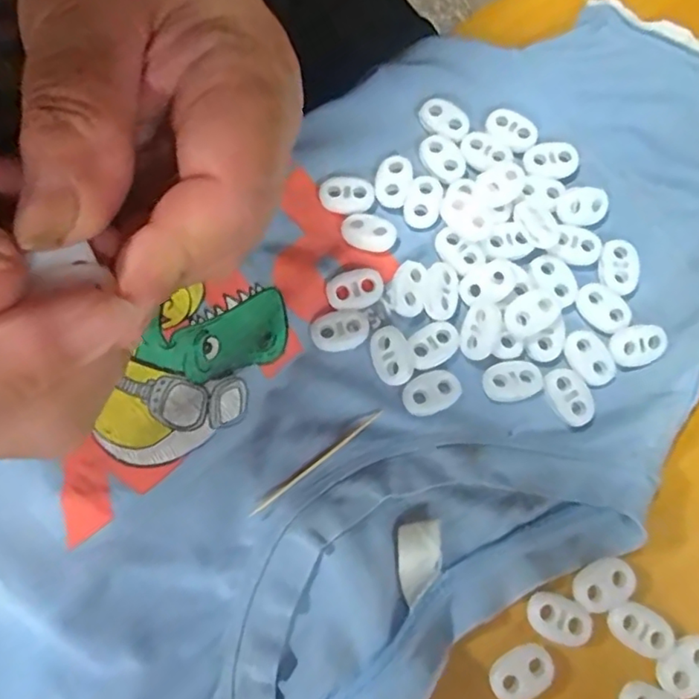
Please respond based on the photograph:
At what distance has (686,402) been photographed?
0.22m

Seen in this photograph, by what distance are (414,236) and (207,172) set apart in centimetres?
12.5

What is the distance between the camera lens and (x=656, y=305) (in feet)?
0.74

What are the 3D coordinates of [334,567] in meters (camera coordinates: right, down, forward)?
(-0.005, 0.075, 0.199)

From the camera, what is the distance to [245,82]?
128mm

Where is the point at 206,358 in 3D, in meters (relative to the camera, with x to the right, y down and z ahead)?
(-0.055, 0.004, 0.224)

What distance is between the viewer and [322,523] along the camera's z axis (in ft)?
0.66

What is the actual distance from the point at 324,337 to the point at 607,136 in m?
0.15

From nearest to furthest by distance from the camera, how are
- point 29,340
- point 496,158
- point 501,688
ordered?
point 29,340
point 501,688
point 496,158

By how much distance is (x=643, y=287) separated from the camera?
0.752 ft

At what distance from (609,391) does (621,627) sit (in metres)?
0.08

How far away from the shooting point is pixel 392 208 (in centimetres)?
23.6

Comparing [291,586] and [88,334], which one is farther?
[291,586]

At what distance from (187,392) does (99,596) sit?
0.07m

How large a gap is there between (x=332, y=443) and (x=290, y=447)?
0.01m

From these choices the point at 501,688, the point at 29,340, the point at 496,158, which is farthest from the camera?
the point at 496,158

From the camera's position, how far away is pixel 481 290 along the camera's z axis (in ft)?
0.73

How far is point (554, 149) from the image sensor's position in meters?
0.24

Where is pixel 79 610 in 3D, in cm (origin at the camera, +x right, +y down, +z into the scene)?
(-9.0, 8.7, 19.3)

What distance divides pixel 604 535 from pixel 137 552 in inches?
6.45

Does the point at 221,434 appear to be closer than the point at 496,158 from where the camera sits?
Yes

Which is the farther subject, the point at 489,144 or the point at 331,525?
the point at 489,144

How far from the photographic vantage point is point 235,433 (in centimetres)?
21.3
